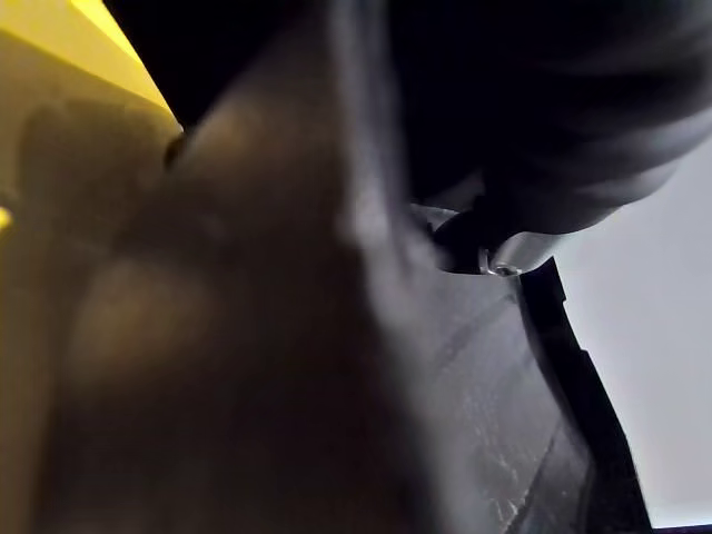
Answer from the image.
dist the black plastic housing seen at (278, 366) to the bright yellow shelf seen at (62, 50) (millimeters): 139
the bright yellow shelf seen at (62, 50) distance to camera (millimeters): 114
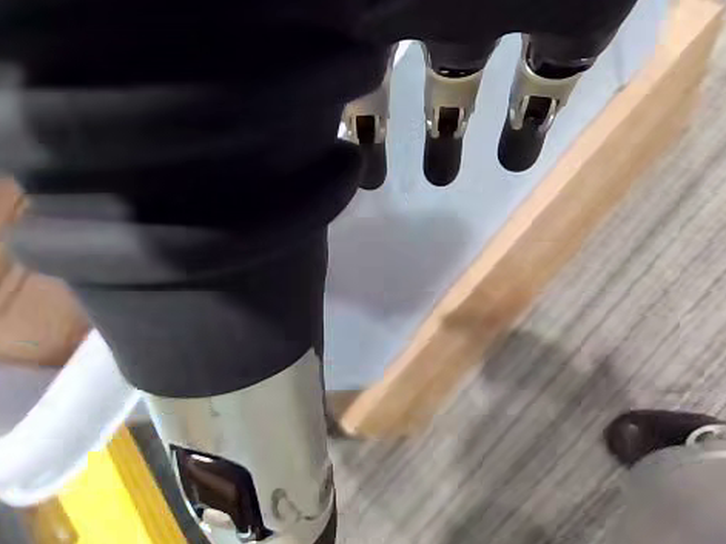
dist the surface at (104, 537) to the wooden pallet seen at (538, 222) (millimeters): 602
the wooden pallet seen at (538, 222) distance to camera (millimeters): 455
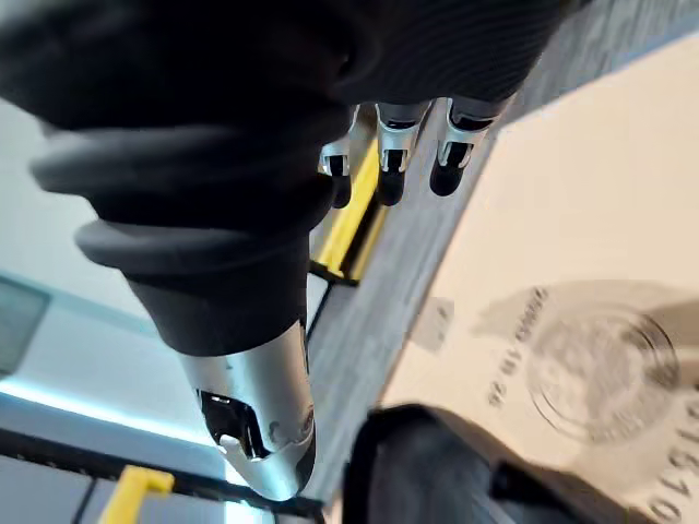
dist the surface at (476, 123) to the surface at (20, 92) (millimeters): 131
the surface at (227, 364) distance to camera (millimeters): 62
